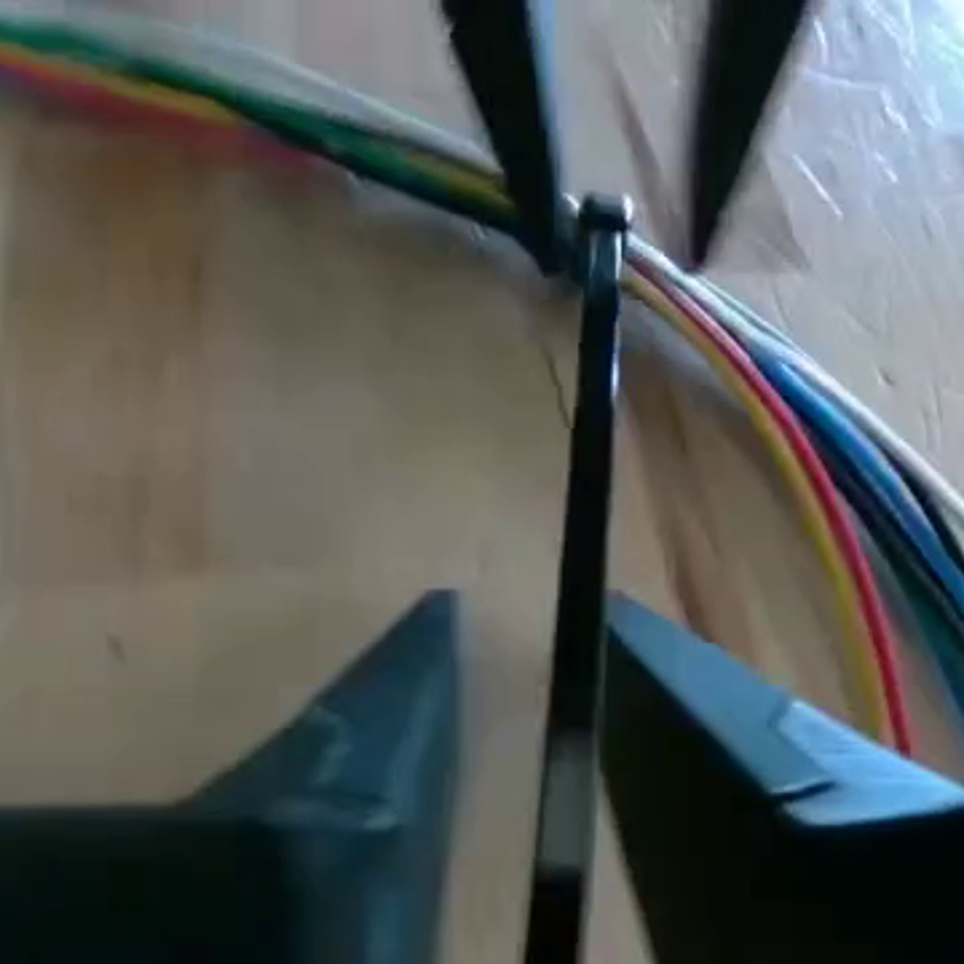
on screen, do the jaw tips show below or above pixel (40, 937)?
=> above
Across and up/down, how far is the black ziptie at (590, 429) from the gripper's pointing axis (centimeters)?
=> 1 cm right / 2 cm up
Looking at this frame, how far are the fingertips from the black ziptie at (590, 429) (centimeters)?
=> approx 3 cm
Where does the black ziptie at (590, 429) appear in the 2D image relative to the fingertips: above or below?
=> above
